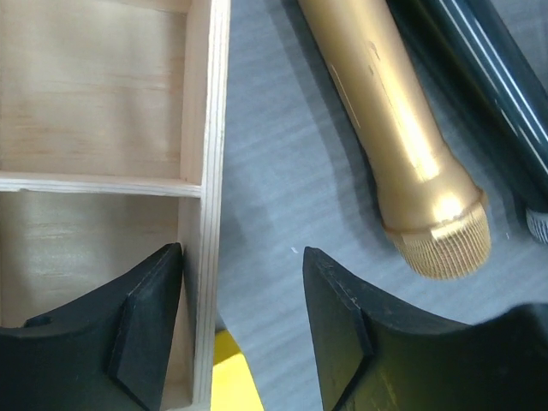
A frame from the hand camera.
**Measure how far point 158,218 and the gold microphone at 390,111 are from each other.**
Somewhere around 110 mm.

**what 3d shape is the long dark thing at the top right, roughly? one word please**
cylinder

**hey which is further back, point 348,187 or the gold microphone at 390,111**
Probably point 348,187.

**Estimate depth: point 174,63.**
It's 154 mm away.

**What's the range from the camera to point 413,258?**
It's roughly 188 mm from the lens.

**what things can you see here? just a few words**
wooden box, gold and dark microphones, something yellow, gripper fingers

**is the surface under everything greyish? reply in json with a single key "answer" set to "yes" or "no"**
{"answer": "yes"}

